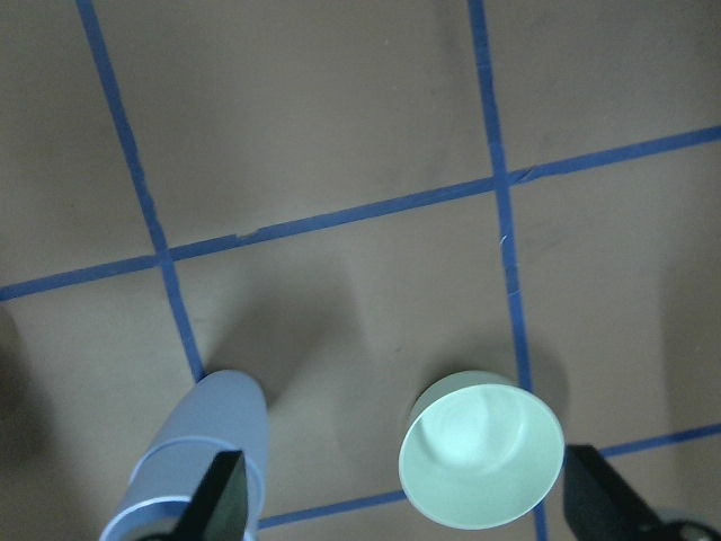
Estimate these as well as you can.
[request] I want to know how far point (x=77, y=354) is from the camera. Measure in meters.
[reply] 0.394 m.
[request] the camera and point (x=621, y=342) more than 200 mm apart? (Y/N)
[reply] Y.
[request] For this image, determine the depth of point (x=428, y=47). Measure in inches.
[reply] 13.4 in.
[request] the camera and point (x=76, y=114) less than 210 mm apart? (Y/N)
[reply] N.
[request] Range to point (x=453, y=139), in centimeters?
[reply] 35.8 cm.
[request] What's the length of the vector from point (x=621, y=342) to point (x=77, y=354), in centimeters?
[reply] 41.5 cm.
